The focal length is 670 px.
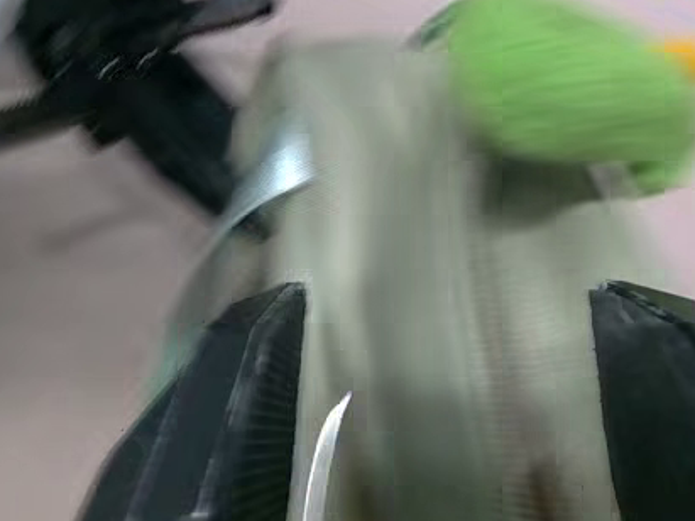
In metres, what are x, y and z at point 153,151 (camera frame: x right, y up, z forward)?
(-0.058, 0.033, 0.199)

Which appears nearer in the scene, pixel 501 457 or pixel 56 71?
pixel 501 457

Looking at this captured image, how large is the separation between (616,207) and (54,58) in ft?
0.548

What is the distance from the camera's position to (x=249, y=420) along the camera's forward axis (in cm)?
6.7

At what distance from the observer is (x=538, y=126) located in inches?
5.07

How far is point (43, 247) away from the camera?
25.2 cm

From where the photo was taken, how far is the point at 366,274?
0.133m

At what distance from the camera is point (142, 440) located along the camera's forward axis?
0.218 feet

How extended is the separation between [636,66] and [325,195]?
2.80 inches

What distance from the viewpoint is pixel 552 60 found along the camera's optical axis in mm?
130

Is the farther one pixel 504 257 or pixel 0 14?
pixel 0 14

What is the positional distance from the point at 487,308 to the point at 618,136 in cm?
4.4

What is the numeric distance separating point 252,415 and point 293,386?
0.055 feet

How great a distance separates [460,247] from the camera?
0.437 ft

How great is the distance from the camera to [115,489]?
2.47 inches

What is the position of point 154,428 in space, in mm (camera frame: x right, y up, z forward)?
(-19, -17, 67)
